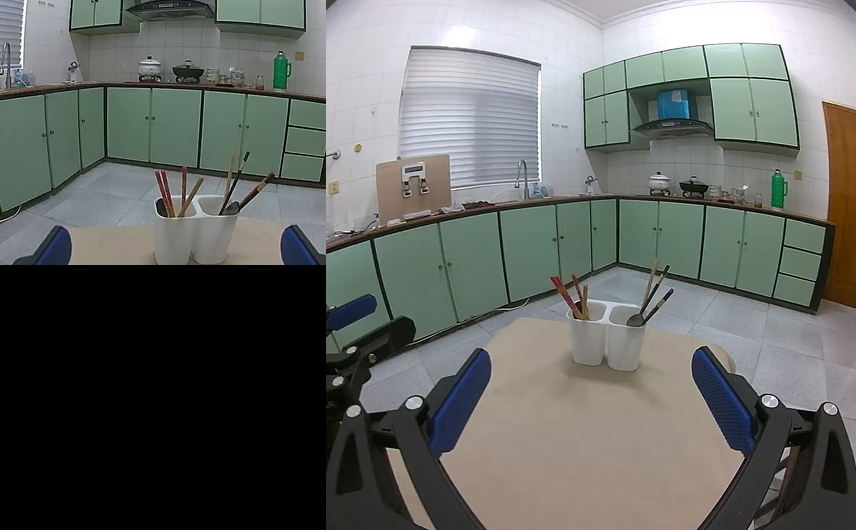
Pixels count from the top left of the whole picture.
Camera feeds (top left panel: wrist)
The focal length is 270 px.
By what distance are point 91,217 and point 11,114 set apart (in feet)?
2.697

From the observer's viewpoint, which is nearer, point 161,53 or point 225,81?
point 225,81

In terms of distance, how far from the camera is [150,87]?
96.23 inches

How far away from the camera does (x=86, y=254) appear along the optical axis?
501 mm

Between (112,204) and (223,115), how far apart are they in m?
1.166

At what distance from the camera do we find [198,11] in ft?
7.929

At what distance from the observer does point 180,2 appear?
7.486 ft

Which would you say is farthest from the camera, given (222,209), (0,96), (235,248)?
(0,96)

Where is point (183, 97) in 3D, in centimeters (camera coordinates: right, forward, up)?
(17.6, 236.0, 31.0)

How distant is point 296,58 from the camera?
97.58 inches

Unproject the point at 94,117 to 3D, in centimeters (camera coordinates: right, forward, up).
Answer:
(-62.6, 247.1, 14.5)

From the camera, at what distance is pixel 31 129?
167.3cm

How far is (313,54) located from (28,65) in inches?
108.56

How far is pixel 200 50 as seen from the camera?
9.097ft

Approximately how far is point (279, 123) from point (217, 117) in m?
0.535

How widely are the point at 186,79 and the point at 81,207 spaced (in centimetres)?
151.8

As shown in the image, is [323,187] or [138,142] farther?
[138,142]

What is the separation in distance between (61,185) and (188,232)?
188.0cm

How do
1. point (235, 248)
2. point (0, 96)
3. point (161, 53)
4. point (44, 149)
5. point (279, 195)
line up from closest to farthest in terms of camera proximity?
1. point (235, 248)
2. point (0, 96)
3. point (44, 149)
4. point (279, 195)
5. point (161, 53)

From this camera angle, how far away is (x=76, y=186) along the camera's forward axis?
2.106 m

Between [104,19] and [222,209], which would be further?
[104,19]

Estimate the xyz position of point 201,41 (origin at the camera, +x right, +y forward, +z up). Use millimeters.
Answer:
(392, 2758, 956)

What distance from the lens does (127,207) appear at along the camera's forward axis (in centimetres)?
177.0
